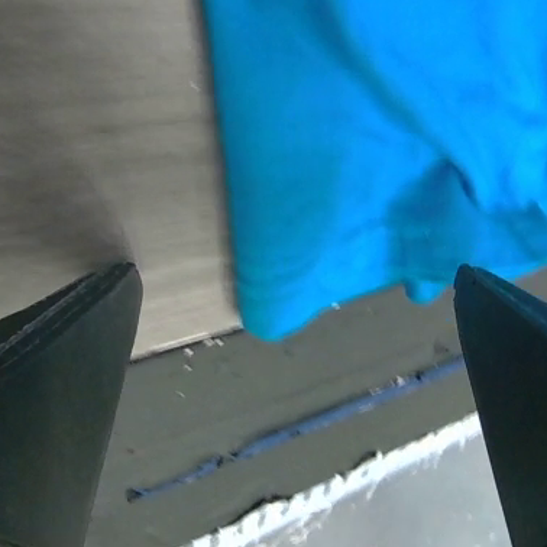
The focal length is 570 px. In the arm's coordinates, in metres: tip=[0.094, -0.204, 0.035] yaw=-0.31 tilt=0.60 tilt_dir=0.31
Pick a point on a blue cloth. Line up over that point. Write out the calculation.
Blue cloth: pixel (443, 32)
Going straight down, the gripper lands at: (260, 236)
Error right in the image ~ 0.059 m
Error up in the image ~ 0.051 m
Image right, in the arm's axes = (cos(yaw), sin(yaw)) = (cos(-0.31), sin(-0.31)) = (0.952, -0.305)
Image up, in the arm's axes = (-sin(yaw), cos(yaw)) = (0.305, 0.952)
Move = error right * image right + error up * image up = 0.059 * (0.952, -0.305) + 0.051 * (0.305, 0.952) = (0.072, 0.031) m
New position = tip + move = (0.094, -0.204) + (0.072, 0.031) = (0.166, -0.173) m
Length of the move = sqrt(0.072**2 + 0.031**2) = 0.078 m
Lined up already (within 0.02 m)? 0.078 >= 0.02, so no
